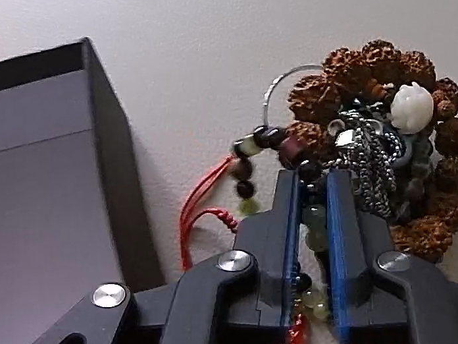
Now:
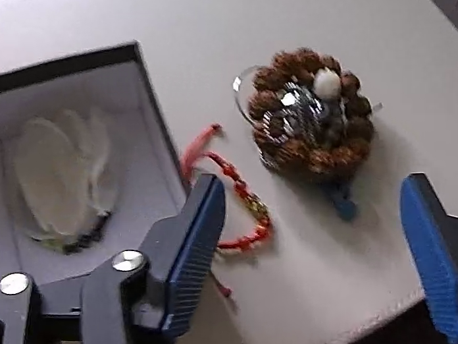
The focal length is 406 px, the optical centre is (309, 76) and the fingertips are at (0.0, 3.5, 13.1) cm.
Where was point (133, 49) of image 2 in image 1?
[81, 48]
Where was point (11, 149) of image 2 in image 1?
out of view
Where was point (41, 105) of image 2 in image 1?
out of view
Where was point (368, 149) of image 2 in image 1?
out of view
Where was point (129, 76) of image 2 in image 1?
[75, 88]
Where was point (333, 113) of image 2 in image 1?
[417, 155]
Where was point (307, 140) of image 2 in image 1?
[373, 204]
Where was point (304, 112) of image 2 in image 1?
[371, 159]
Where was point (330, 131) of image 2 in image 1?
[410, 184]
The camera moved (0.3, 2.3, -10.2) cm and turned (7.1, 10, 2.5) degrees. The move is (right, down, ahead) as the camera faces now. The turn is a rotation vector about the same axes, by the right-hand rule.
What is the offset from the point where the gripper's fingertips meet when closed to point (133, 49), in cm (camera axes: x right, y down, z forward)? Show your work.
In image 1: (81, 48)
Lens distortion: large, but it has little effect on this depth
With the camera's turn undone = (81, 48) rotated by (-7.1, -10, -2.5) degrees = (-24, 111)
Disparity in x = -24 - 133 = -157 px
Pixels from centre = -24 - 309 = -333 px
Depth = (focal length × move right - pixels from centre × move ahead) / disparity = (406 × 0.3 - (-333) × (-10.2)) / (-157) = (121.8 - 3396.6) / (-157) = -3274.8 / (-157) = 20.9 cm
Right of the camera ≈ -9.7 cm
Down from the camera ≈ -1.5 cm
Offset = (right, down, depth) - fingertips = (-9.7, -1.5, 20.9) - (0.0, 3.5, 13.1) = (-9.7, -5.0, 7.8) cm
Would the fingertips close on that exact spot? no
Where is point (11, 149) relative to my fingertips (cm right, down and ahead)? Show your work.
In image 1: out of view, so can't triangulate
Depth by eye ≈ 18.8 cm
Right of the camera ≈ -17.4 cm
Down from the camera ≈ 4.3 cm
Offset = (right, down, depth) - fingertips = (-17.4, 4.3, 18.8) - (0.0, 3.5, 13.1) = (-17.4, 0.8, 5.7) cm
Would the fingertips close on that exact spot? no
